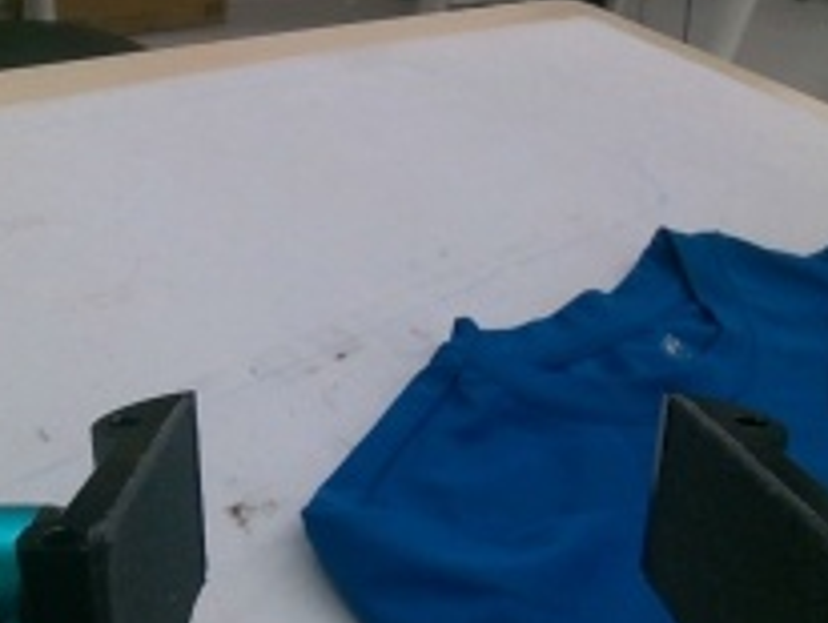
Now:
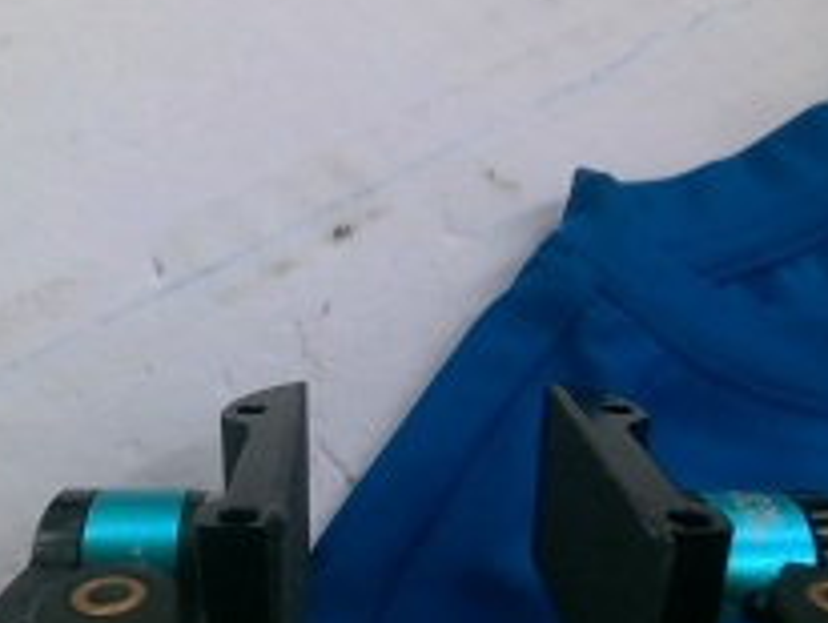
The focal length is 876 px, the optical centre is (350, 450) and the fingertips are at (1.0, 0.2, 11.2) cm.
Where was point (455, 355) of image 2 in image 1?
[398, 397]
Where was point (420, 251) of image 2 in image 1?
[380, 363]
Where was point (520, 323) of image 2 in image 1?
[428, 379]
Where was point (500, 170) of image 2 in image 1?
[420, 329]
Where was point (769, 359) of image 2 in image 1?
[562, 397]
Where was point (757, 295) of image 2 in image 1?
[559, 373]
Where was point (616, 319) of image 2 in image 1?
[477, 376]
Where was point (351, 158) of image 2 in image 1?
[344, 326]
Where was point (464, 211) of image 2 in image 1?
[401, 346]
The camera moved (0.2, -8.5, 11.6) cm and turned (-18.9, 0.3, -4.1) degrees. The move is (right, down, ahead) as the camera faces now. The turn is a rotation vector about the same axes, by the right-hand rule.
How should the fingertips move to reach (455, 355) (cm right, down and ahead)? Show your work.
Match in image 1: (398, 397)
Lens distortion: small
Without the rotation = (398, 397) rotated by (18.9, -0.3, 4.1) degrees = (412, 94)
Parallax in y = 94 - 355 = -261 px
Pixels from centre = 94 - 450 = -356 px
Depth = (focal length · move down - pixels from centre · move ahead) / parallax = (876 · (-8.5) - (-356) · 11.6) / (-261) = (-7446 - (-4129.6)) / (-261) = -3316.4 / (-261) = 12.7 cm
Right of the camera = (x - centre x) · depth / focal length = (455 - 350) · 12.7 / 876 = 1.5 cm
Down from the camera = (y - centre y) · depth / focal length = (355 - 450) · 12.7 / 876 = -1.4 cm
Offset = (right, down, depth) - fingertips = (1.5, -1.4, 12.7) - (1.0, 0.2, 11.2) = (0.5, -1.6, 1.5) cm
Would the fingertips close on that exact spot? no
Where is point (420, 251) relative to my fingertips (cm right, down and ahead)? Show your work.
Match in image 1: (380, 363)
Lens distortion: small
Without the rotation = (380, 363) rotated by (18.9, -0.3, 4.1) degrees = (396, 52)
Parallax in y = 52 - 251 = -199 px
Pixels from centre = 52 - 450 = -398 px
Depth = (focal length · move down - pixels from centre · move ahead) / parallax = (876 · (-8.5) - (-398) · 11.6) / (-199) = (-7446 - (-4616.8)) / (-199) = -2829.2 / (-199) = 14.2 cm
Right of the camera = (x - centre x) · depth / focal length = (420 - 350) · 14.2 / 876 = 1.1 cm
Down from the camera = (y - centre y) · depth / focal length = (251 - 450) · 14.2 / 876 = -3.2 cm
Offset = (right, down, depth) - fingertips = (1.1, -3.2, 14.2) - (1.0, 0.2, 11.2) = (0.1, -3.4, 3.0) cm
Would the fingertips close on that exact spot? no
